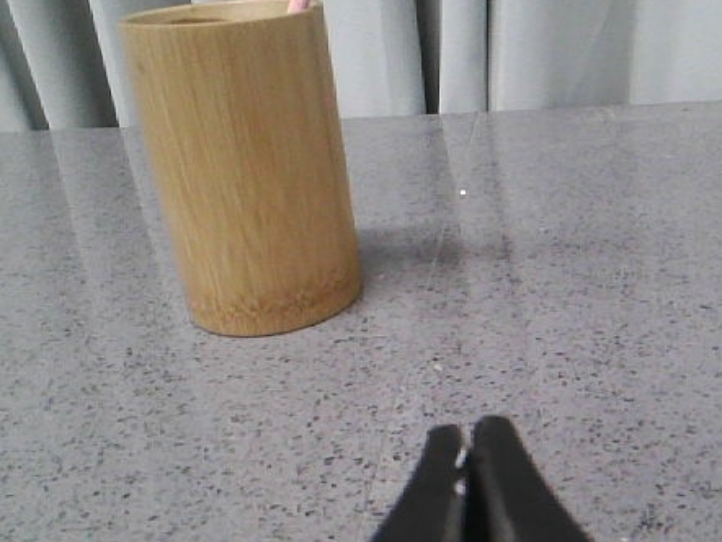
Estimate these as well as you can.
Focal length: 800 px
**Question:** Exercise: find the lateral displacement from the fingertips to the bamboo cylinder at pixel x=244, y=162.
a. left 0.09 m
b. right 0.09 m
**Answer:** a

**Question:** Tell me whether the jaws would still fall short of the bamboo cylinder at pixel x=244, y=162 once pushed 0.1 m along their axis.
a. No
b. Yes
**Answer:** b

